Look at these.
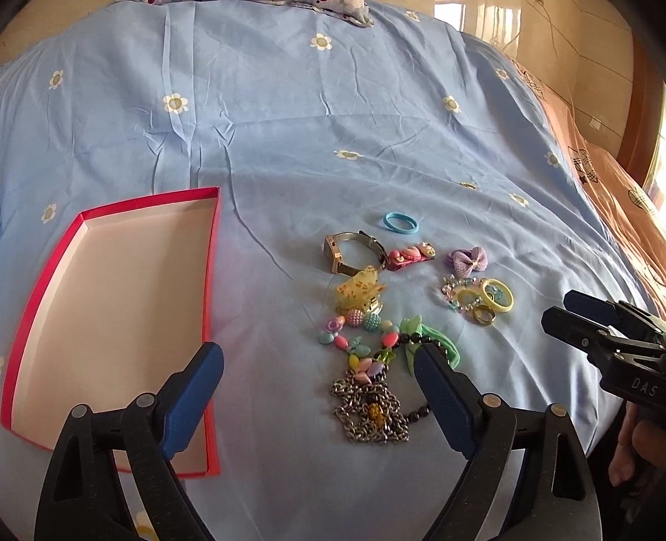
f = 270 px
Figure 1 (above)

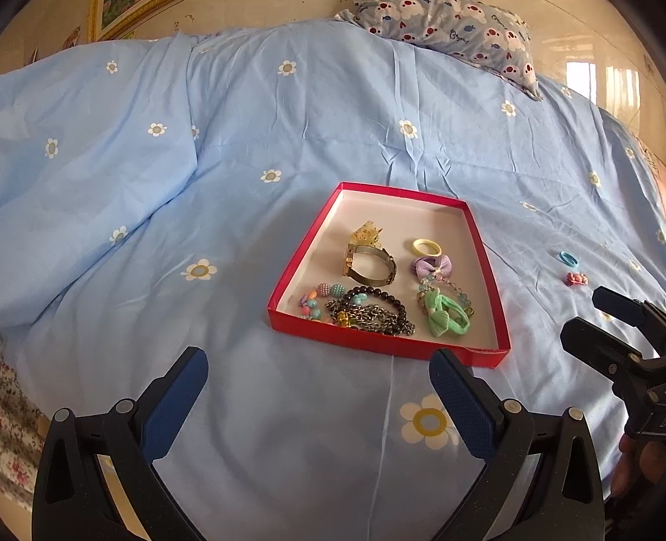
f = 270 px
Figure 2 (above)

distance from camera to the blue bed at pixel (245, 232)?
394 mm.
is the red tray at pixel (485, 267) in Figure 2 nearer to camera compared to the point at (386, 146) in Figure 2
Yes.
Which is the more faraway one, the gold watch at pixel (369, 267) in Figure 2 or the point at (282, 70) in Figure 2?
The point at (282, 70) in Figure 2.
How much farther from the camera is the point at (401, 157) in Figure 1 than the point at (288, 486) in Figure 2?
297 mm.
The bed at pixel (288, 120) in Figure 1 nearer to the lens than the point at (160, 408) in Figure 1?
No.
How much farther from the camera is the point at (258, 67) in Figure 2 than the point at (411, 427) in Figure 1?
363 mm.
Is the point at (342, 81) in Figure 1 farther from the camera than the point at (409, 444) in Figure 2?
Yes.
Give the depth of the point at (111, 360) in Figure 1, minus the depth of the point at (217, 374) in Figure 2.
-59 mm.
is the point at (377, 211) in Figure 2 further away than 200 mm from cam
Yes.
